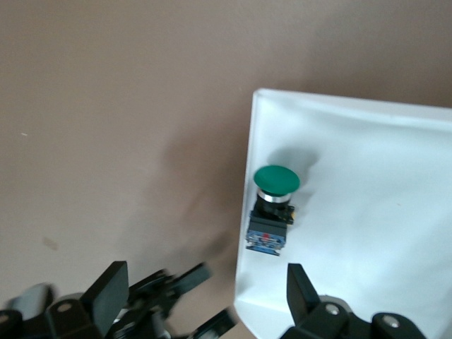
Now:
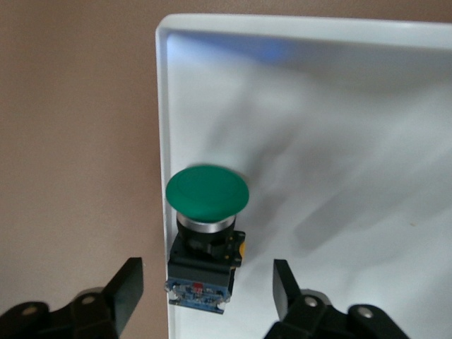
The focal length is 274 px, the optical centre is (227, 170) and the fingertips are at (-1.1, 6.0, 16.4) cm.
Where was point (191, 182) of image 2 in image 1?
[268, 173]
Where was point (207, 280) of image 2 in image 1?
[273, 232]
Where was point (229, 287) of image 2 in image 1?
[284, 238]
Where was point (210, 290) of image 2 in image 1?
[273, 239]
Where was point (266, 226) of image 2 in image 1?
[308, 204]
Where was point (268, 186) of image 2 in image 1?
[311, 180]
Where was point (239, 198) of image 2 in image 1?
[295, 183]
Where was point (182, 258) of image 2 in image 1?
[258, 217]
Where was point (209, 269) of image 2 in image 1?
[274, 225]
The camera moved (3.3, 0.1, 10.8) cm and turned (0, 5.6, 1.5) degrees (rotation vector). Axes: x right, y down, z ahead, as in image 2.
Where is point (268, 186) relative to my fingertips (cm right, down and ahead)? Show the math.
Match in image 1: (311, 180)
Lens distortion: small
With the camera's turn undone = (311, 180) rotated by (0, -5.6, -1.5) degrees = (283, 178)
Shift in x = 283 - 268 = 15 px
Pixels from centre = 283 - 227 = 56 px
Depth = (focal length · move right - pixels from centre · move ahead) / shift = (274 · 3.3 - 56 · 10.8) / 15 = (904.2 - 604.8) / 15 = 299.4 / 15 = 20.0 cm
Right of the camera = (x - centre x) · depth / focal length = (268 - 227) · 20.0 / 274 = 3.0 cm
Down from the camera = (y - centre y) · depth / focal length = (186 - 170) · 20.0 / 274 = 1.2 cm
From the fingertips = (right, down, depth) - fingertips = (3.0, 1.2, 20.0) - (-1.1, 6.0, 16.4) = (4.1, -4.8, 3.6) cm
Between the fingers? no
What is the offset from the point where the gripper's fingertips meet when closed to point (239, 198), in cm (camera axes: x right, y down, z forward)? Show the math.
Match in image 1: (295, 183)
Lens distortion: small
With the camera's turn undone = (295, 183) rotated by (0, -5.6, -1.5) degrees = (267, 181)
Shift in x = 267 - 239 = 28 px
Pixels from centre = 267 - 227 = 40 px
Depth = (focal length · move right - pixels from centre · move ahead) / shift = (274 · 3.3 - 40 · 10.8) / 28 = (904.2 - 432) / 28 = 472.2 / 28 = 16.9 cm
Right of the camera = (x - centre x) · depth / focal length = (239 - 227) · 16.9 / 274 = 0.7 cm
Down from the camera = (y - centre y) · depth / focal length = (198 - 170) · 16.9 / 274 = 1.7 cm
From the fingertips = (right, down, depth) - fingertips = (0.7, 1.7, 16.9) - (-1.1, 6.0, 16.4) = (1.8, -4.3, 0.5) cm
Between the fingers? no
